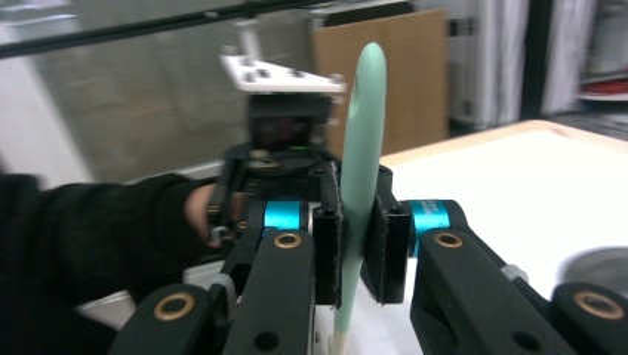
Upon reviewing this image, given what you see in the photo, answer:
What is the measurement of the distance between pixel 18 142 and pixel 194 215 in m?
2.773

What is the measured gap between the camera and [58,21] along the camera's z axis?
1.611 meters

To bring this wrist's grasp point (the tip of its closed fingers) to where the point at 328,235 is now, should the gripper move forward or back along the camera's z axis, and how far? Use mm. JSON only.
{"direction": "back", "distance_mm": 28}

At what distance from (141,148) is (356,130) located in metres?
2.764

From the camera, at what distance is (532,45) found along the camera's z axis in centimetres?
119.0

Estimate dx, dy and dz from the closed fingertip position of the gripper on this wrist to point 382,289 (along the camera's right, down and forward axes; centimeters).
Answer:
(1.0, 2.5, -2.3)

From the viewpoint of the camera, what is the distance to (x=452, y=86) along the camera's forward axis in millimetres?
2259

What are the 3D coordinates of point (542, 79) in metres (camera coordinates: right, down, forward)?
(0.872, -0.373, 1.218)

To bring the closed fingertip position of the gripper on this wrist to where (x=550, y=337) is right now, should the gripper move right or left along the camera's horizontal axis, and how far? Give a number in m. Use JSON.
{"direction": "right", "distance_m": 0.025}

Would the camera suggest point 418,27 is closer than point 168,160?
Yes

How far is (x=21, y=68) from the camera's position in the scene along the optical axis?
210.3cm

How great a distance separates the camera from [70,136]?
92.48 inches

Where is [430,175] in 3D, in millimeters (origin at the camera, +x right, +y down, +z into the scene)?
(192, -2, 532)

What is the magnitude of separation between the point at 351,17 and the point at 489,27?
781 millimetres

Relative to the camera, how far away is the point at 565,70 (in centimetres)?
200.8

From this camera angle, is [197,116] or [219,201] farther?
[197,116]

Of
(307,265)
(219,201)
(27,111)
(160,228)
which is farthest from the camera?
(27,111)

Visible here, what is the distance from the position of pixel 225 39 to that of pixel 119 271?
7.639 ft

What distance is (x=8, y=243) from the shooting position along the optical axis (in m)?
0.304

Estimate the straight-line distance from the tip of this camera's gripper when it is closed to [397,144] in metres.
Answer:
1.997

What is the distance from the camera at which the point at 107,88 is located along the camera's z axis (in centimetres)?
230.4

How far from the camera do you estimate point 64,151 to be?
2331mm

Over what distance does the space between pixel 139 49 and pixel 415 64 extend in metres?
1.880

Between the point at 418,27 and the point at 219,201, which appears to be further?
the point at 418,27

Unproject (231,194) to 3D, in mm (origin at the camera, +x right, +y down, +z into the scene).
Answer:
(-52, 11, 204)

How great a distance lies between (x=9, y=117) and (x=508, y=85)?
9.834 ft

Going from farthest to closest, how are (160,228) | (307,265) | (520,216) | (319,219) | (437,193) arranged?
(437,193), (520,216), (160,228), (319,219), (307,265)
